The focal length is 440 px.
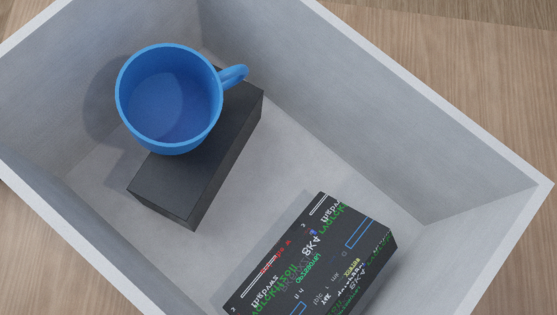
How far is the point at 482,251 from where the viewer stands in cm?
33.2

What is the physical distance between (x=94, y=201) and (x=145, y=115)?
14.1 cm

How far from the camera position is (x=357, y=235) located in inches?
17.78

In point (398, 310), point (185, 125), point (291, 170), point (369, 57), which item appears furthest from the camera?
point (291, 170)

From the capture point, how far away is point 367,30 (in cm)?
61.5

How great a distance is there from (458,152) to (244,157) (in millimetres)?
259

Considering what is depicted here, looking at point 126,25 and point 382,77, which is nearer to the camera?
point 382,77

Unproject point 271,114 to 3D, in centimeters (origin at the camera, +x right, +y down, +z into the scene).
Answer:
(-0.9, -5.5, 56.3)

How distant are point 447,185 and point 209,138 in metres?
0.242

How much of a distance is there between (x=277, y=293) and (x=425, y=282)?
0.144 m

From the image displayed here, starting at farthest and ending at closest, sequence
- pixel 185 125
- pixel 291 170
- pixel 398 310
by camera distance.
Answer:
pixel 291 170, pixel 185 125, pixel 398 310

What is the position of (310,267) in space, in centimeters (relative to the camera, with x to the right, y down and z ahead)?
(3.2, 11.2, 45.0)

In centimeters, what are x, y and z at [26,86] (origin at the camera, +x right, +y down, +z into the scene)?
(-20.9, -5.9, 36.7)

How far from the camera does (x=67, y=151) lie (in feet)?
1.600

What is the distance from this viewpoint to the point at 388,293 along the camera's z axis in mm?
462

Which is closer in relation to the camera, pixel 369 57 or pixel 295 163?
pixel 369 57

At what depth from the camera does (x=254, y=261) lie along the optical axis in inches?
20.02

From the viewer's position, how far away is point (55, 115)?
0.426 meters

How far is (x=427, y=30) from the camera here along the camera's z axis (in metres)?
0.624

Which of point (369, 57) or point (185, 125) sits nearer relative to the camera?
point (369, 57)

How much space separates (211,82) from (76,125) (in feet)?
0.546

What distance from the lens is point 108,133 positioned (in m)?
0.534

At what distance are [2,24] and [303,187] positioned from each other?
4.936ft
